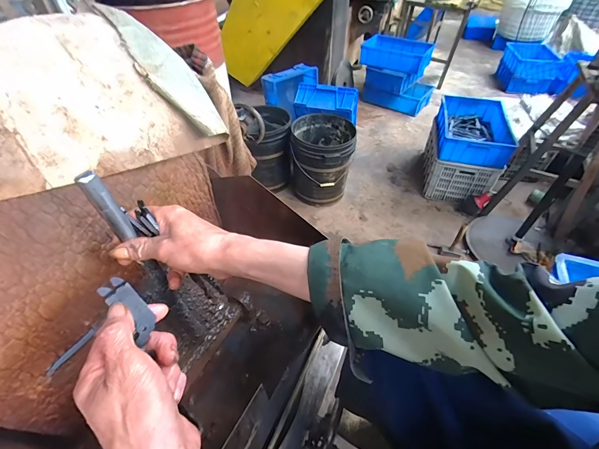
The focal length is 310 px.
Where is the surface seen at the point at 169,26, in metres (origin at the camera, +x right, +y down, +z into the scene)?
(-0.609, -0.929, 1.464)

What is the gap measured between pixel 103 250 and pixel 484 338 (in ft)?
1.409

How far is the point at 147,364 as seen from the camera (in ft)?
0.743

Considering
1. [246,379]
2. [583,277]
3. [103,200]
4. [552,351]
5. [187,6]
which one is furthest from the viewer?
[187,6]

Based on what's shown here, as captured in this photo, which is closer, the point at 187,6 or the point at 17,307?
the point at 17,307

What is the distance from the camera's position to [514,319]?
22.6 cm

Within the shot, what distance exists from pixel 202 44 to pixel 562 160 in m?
2.148

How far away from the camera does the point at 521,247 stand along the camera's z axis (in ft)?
5.175

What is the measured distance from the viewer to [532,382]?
0.247 meters

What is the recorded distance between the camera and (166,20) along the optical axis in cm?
144.0

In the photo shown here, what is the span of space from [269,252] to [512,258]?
1.687 meters

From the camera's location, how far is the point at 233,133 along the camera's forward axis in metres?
0.660

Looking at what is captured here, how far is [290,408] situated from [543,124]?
1.926 m

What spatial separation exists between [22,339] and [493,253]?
1830mm

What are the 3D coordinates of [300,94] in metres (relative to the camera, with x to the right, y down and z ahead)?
(0.007, -0.798, 1.913)

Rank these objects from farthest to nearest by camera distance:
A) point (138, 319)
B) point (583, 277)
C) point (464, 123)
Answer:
1. point (464, 123)
2. point (583, 277)
3. point (138, 319)

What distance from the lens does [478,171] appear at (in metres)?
1.774

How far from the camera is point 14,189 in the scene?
0.326 meters

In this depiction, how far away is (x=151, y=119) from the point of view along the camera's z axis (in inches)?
17.72

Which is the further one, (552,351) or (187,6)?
(187,6)

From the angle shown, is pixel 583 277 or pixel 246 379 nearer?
pixel 246 379

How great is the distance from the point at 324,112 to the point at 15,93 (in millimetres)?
1689

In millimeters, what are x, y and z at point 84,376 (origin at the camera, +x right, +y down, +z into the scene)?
(-157, 111, 228)
